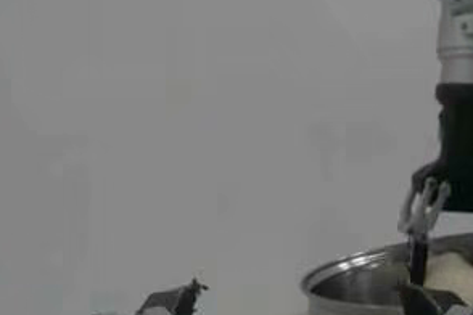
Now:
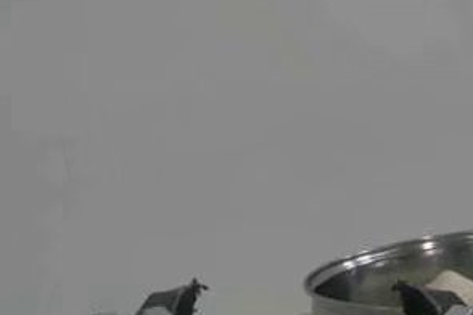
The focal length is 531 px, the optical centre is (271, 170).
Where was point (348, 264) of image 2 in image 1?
[343, 265]
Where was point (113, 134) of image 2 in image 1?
[114, 136]
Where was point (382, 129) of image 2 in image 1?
[377, 133]
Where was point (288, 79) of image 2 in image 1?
[286, 84]
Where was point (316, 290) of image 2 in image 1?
[312, 290]
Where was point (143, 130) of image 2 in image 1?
[144, 133]
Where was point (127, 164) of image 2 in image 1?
[128, 166]
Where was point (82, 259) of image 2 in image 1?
[83, 259]
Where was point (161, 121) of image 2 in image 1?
[161, 124]
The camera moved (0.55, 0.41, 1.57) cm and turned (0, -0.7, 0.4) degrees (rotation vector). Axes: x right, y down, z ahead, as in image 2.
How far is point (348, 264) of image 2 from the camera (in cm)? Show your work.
Match in image 1: (343, 265)
Lens distortion: small
With the camera's turn undone = (343, 265) rotated by (0, 0.7, -0.4) degrees = (350, 265)
Parallax in x = 350 - 348 = 2 px, too small to triangulate
Depth ~ 48.3 cm
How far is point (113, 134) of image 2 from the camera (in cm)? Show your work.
Match in image 1: (114, 136)
Lens distortion: small
With the camera's turn undone = (114, 136) rotated by (0, 0.7, -0.4) degrees = (121, 137)
Parallax in x = 121 - 113 = 8 px, too small to triangulate
Depth ~ 69.3 cm
